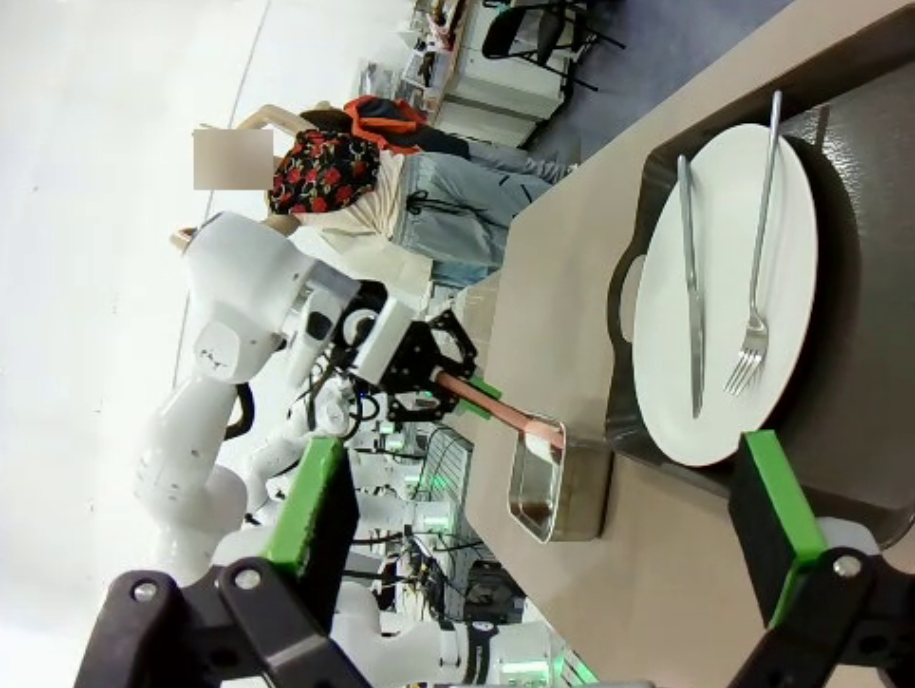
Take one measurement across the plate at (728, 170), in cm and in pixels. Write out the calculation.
Real size ≈ 25.2 cm
Edge pixels: (697, 464), (753, 127)
Size in the image = sqrt((753 - 697)^2 + (464 - 127)^2) = 342 px
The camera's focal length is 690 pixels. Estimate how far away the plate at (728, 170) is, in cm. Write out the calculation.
Distance from the camera = focal length * real size / size in the image = 690 * 25.2 / 342 = 50.8 cm
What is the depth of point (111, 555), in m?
3.524
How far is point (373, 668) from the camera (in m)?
0.920
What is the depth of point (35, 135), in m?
3.452
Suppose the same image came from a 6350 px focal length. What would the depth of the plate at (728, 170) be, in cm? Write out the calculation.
Distance from the camera = focal length * real size / size in the image = 6350 * 25.2 / 342 = 467.9 cm
